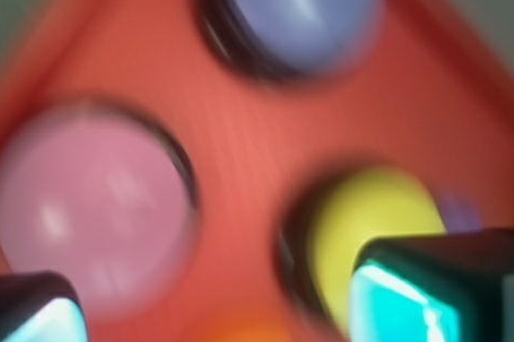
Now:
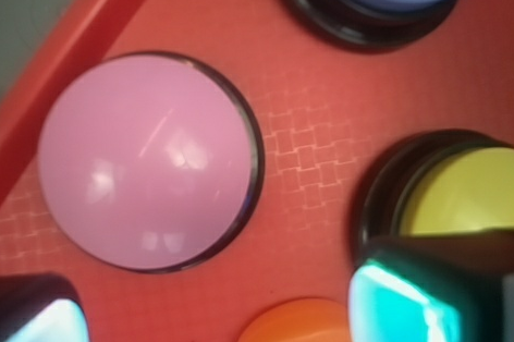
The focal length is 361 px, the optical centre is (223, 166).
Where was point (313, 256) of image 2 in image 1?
[244, 273]
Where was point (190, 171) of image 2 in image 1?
[131, 210]
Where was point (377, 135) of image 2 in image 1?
[293, 164]
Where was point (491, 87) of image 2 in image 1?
[386, 118]
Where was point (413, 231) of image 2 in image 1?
[324, 248]
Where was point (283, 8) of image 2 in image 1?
[208, 54]
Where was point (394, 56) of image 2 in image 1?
[305, 94]
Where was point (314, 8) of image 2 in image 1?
[235, 57]
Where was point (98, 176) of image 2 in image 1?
[45, 221]
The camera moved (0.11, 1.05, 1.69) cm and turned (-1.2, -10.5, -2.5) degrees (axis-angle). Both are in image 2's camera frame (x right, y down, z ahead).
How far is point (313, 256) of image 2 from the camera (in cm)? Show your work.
Same point in image 1: (244, 273)
Lens distortion: small
Corrected for the turn = (244, 273) rotated by (1.2, 10.5, 2.5) degrees = (307, 270)
Disparity in y = 270 - 256 = 14 px
Pixels from centre = 270 - 166 = 104 px
Depth = (focal length × move down - pixels from centre × move ahead) / disparity = (361 × 1.05 - 104 × 1.69) / 14 = (379.05 - 175.76) / 14 = 203.29 / 14 = 14.5 cm
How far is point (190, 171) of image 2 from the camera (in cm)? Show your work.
Same point in image 1: (131, 210)
Lens distortion: small
Corrected for the turn = (131, 210) rotated by (1.2, 10.5, 2.5) degrees = (198, 199)
Disparity in y = 199 - 171 = 28 px
Pixels from centre = 199 - 166 = 33 px
Depth = (focal length × move down - pixels from centre × move ahead) / disparity = (361 × 1.05 - 33 × 1.69) / 28 = (379.05 - 55.77) / 28 = 323.28 / 28 = 11.5 cm
